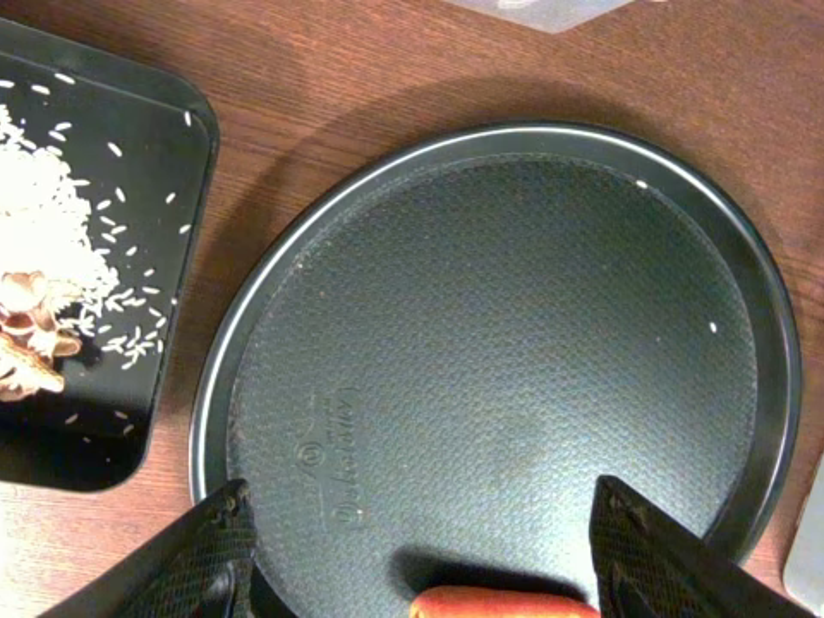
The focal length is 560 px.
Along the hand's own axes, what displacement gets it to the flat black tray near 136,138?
13.4cm to the left, then 3.1cm up, then 19.5cm forward.

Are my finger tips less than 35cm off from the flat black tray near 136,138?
Yes.

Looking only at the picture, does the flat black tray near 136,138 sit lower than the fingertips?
No.

